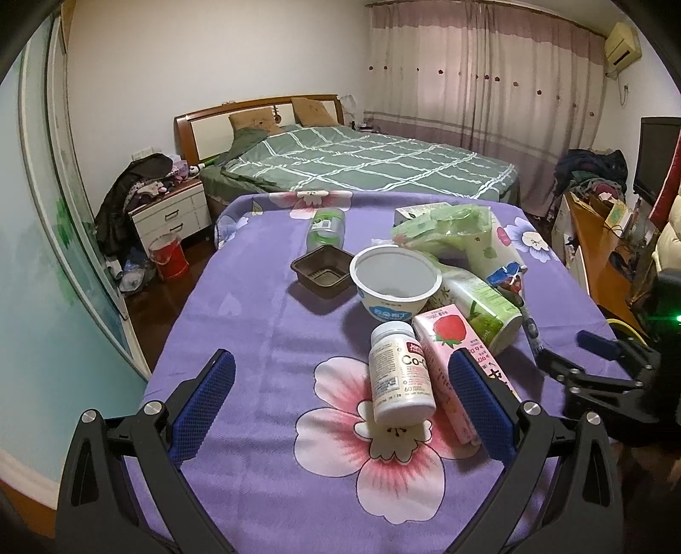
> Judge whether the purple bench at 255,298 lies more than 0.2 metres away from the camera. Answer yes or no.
Yes.
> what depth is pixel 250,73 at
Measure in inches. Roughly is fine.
70 inches.
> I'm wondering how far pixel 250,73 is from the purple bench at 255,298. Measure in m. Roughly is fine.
2.56 metres.
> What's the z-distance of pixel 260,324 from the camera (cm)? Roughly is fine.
28 centimetres.
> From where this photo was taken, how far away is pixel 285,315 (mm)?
291 millimetres.
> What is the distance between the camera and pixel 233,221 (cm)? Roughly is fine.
51 centimetres.
